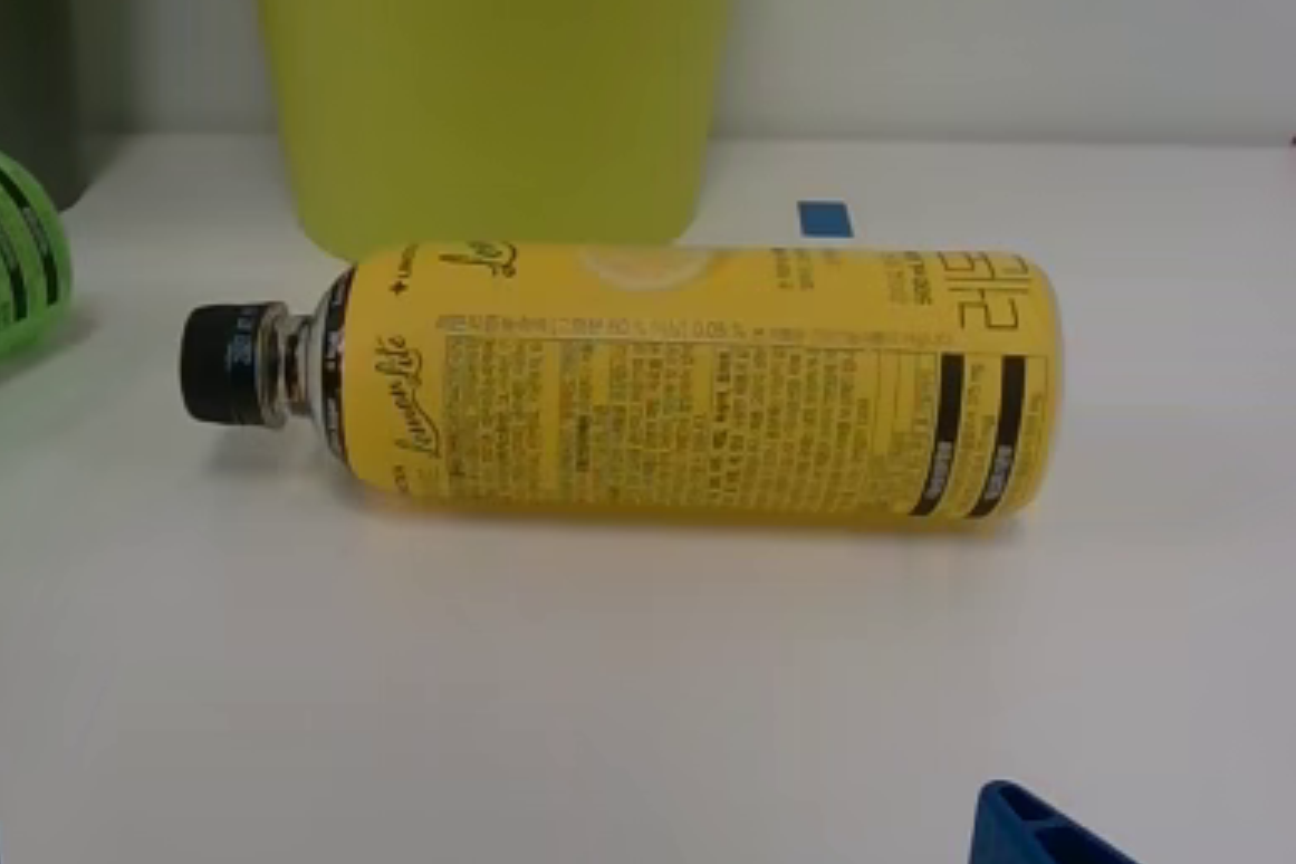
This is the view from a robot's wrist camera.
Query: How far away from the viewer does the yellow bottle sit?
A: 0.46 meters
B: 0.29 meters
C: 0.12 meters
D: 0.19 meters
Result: B: 0.29 meters
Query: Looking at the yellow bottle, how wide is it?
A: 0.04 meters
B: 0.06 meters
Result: B: 0.06 meters
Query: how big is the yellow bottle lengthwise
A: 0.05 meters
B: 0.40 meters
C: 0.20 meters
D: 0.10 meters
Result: C: 0.20 meters
